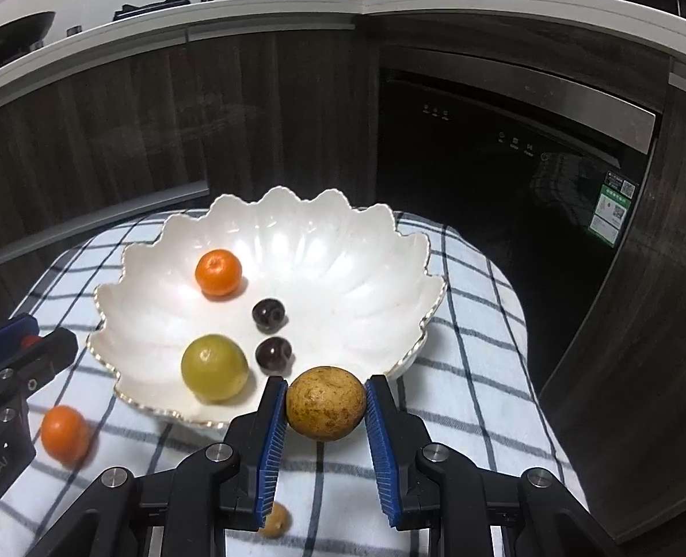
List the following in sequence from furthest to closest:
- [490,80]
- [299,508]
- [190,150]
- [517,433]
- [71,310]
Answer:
[190,150] → [490,80] → [71,310] → [517,433] → [299,508]

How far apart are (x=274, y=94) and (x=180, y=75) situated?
0.203 metres

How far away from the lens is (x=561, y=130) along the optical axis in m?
0.369

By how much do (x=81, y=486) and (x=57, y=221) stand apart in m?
0.669

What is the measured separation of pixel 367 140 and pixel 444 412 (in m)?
0.730

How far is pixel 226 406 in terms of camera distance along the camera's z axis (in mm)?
233

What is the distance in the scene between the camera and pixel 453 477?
66mm

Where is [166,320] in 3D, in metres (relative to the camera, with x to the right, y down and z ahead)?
(-0.164, 0.039, 0.300)

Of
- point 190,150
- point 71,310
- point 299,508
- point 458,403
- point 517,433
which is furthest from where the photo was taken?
point 190,150

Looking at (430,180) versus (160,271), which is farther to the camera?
(430,180)

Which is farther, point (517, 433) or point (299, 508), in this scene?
point (517, 433)

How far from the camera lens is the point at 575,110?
13.16 inches

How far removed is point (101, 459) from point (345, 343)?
221 mm

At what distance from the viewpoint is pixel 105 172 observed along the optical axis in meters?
0.598

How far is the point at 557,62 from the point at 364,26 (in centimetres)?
48.7

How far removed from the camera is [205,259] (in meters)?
0.322

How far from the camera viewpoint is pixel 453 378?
0.262 metres

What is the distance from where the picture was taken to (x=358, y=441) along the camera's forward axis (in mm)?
225

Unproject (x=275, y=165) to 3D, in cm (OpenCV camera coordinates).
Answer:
(-15.1, -25.9, 77.2)

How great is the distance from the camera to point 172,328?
29.5cm

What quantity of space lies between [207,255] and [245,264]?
53mm

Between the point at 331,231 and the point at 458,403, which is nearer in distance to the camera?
the point at 458,403

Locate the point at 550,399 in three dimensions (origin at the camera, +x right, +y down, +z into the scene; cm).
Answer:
(35.5, 20.0, 50.3)
